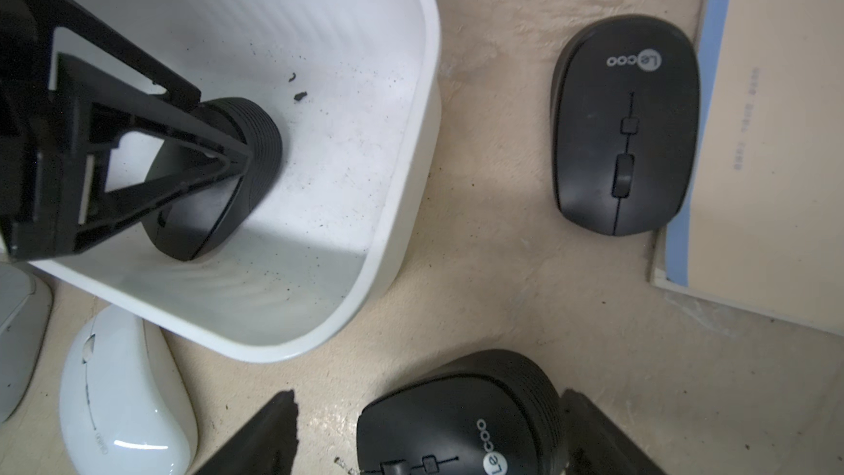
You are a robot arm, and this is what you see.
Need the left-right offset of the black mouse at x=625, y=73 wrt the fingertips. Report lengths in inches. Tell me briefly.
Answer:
Best guess: 3.3 inches to the right.
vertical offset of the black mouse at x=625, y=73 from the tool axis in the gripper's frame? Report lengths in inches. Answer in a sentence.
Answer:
Move 3.2 inches up.
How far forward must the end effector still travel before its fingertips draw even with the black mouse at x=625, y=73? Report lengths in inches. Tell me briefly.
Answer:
3.5 inches in the pointing direction.
